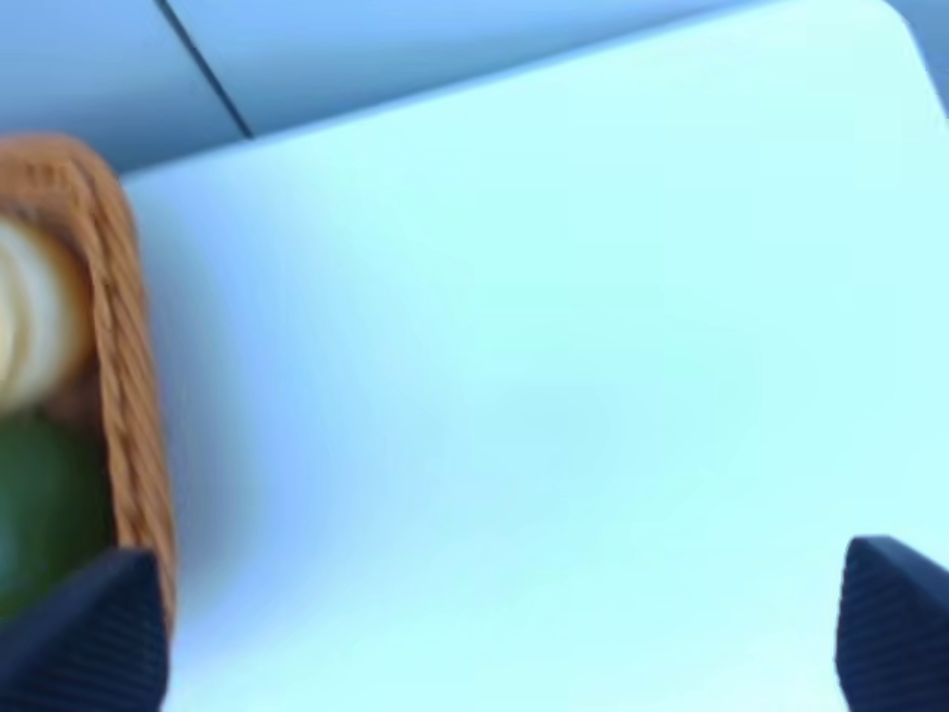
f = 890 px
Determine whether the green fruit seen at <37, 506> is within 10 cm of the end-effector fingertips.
no

